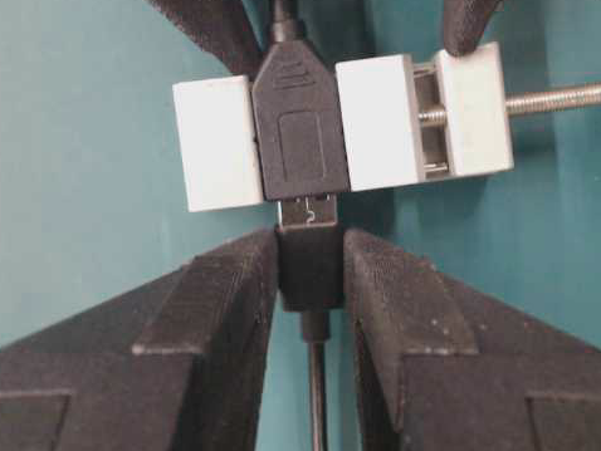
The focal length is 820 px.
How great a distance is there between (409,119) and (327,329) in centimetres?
4.9

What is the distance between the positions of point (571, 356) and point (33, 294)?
0.381 ft

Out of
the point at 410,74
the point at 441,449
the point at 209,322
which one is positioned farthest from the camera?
the point at 410,74

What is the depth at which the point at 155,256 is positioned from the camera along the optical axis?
16.6 centimetres

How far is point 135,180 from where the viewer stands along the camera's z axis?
0.543ft

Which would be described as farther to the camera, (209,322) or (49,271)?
(49,271)

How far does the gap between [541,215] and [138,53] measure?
87 mm

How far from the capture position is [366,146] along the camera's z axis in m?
0.16

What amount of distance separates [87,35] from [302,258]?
0.06 metres

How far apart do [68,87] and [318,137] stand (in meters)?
0.05

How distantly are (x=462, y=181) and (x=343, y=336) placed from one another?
41mm

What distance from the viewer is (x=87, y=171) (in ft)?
0.54

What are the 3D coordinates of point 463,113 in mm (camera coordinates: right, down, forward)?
(29, -20, 144)

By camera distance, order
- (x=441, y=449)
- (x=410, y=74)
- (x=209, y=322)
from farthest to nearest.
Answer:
(x=410, y=74)
(x=209, y=322)
(x=441, y=449)

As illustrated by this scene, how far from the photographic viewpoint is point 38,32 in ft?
0.54

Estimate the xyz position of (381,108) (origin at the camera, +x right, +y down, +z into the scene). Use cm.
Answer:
(1.6, -2.2, 15.7)

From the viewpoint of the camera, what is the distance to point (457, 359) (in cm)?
8.4

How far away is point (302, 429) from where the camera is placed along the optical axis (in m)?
0.17

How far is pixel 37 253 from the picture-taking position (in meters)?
0.17

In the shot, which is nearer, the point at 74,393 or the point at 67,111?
the point at 74,393

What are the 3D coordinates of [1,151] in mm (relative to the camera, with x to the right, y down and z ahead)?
(-60, -15, 165)

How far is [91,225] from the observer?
166 millimetres
